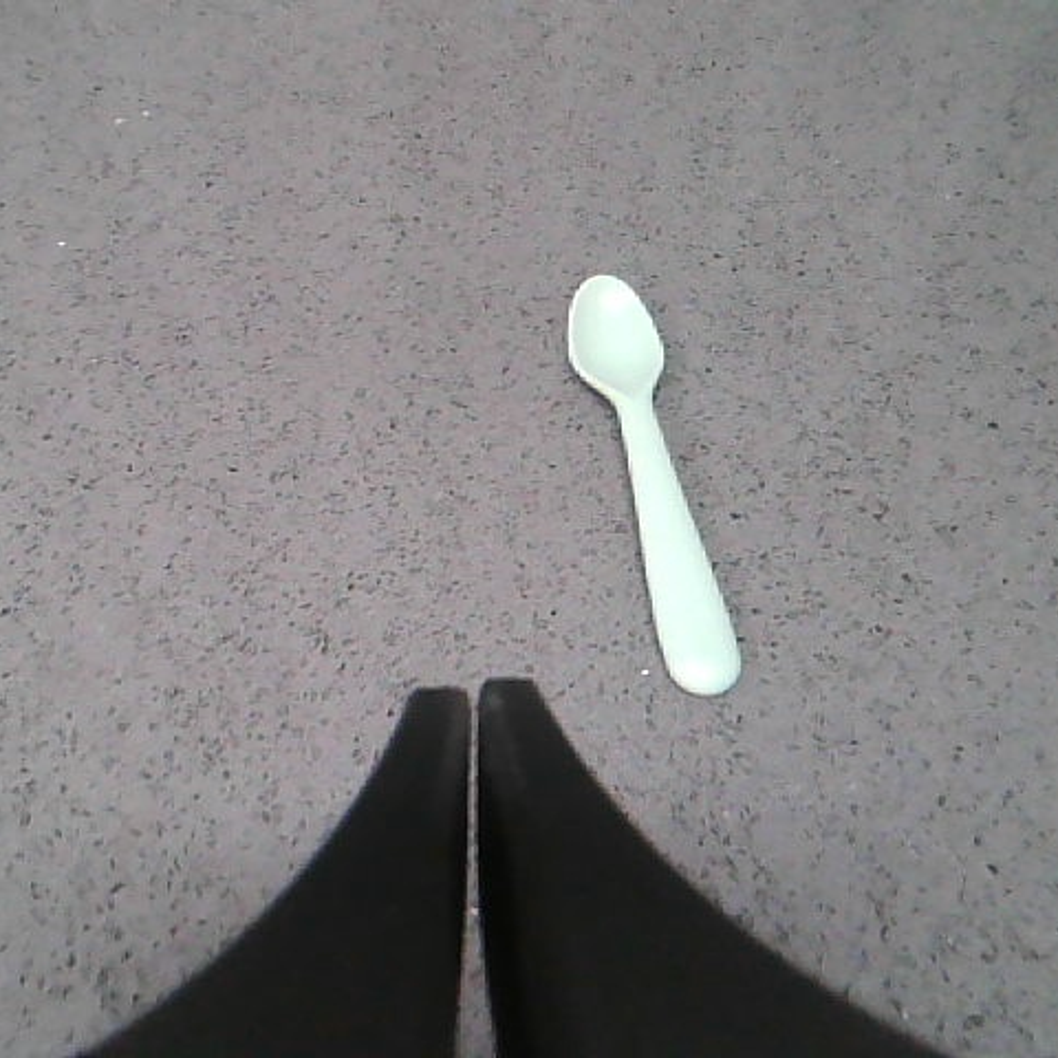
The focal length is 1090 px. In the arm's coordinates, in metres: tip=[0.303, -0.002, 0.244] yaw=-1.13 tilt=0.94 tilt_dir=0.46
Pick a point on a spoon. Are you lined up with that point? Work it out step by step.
Spoon: pixel (616, 347)
Where the gripper would land if lowered vertically: (467, 990)
Offset right in the image ≈ 0.052 m
Offset up in the image ≈ 0.207 m
Image right, in the arm's axes = (cos(yaw), sin(yaw)) = (cos(-1.13), sin(-1.13)) = (0.427, -0.904)
Image up, in the arm's axes = (-sin(yaw), cos(yaw)) = (0.904, 0.427)
Move = offset right × image right + offset up × image up = 0.052 × (0.427, -0.904) + 0.207 × (0.904, 0.427) = (0.209, 0.041) m
New position = tip + move = (0.303, -0.002) + (0.209, 0.041) = (0.512, 0.039) m
Length of the move = √(0.209² + 0.041²) = 0.213 m
Lined up (within 0.02 m)? 0.213 ≥ 0.02, so no
